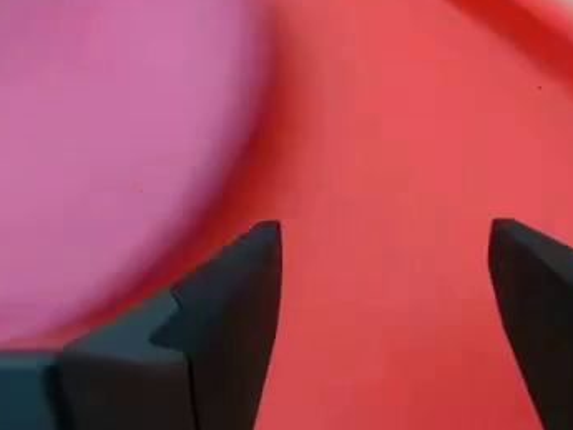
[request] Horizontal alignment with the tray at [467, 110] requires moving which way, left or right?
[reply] Right.
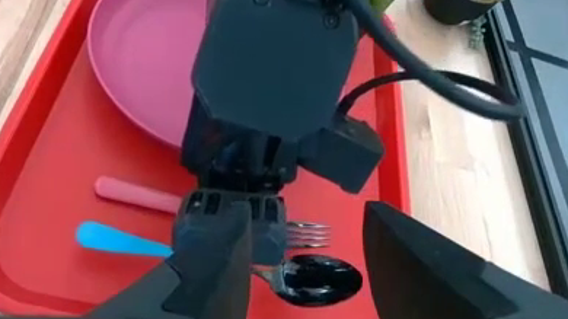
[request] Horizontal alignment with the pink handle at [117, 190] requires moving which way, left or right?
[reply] Left.
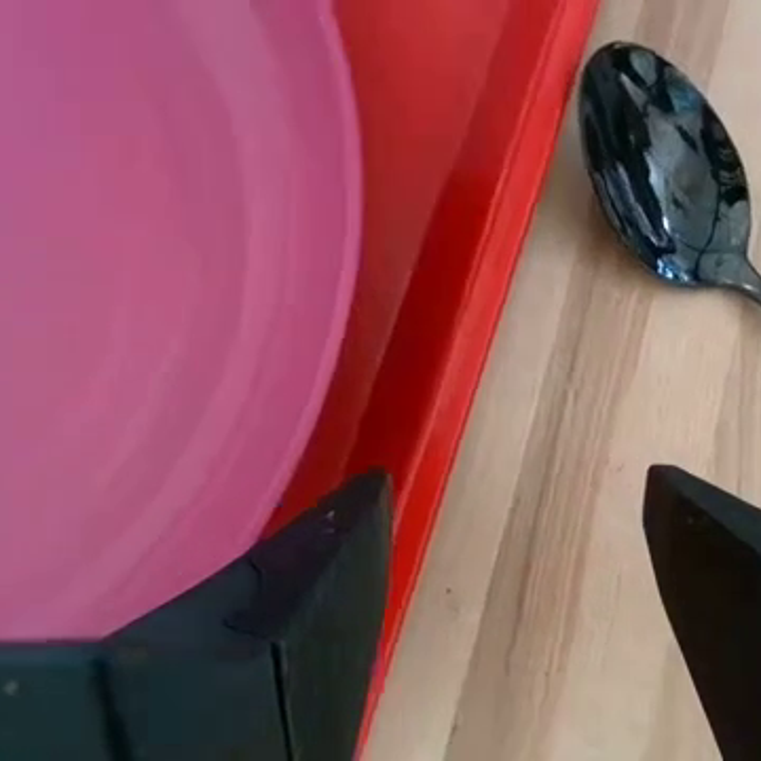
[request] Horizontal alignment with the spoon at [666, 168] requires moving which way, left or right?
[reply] Right.
